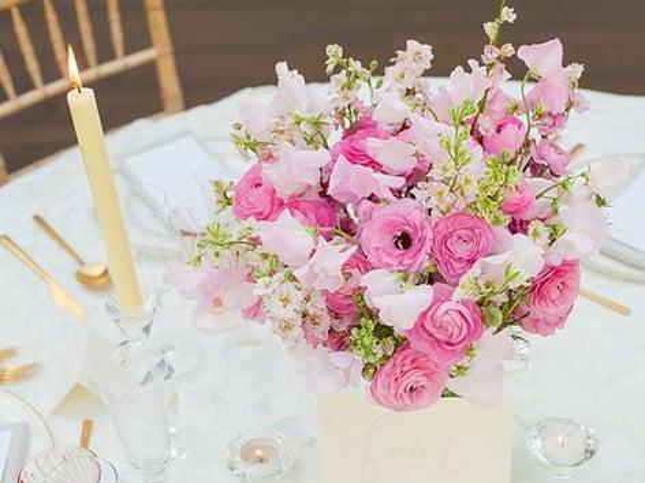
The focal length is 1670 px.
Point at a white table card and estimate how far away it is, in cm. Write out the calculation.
Location: (414, 452)
Opposite edges: (319, 445), (510, 457)
Size in the image = √((510 − 319)² + (457 − 445)²) = 191 px
Actual size ≈ 18.2 cm
Depth = focal length × actual size / size in the image = 1670 × 18.2 / 191 = 159.1 cm
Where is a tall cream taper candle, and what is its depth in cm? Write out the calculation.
Location: (103, 190)
Opposite edges: (70, 48), (133, 307)
Size in the image = √((133 − 70)² + (307 − 48)²) = 267 px
Actual size ≈ 25.2 cm
Depth = focal length × actual size / size in the image = 1670 × 25.2 / 267 = 157.6 cm
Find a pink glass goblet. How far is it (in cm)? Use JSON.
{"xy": [41, 472], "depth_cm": 151.9}
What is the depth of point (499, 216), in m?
1.397
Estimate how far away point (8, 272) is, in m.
1.898
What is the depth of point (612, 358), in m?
1.781
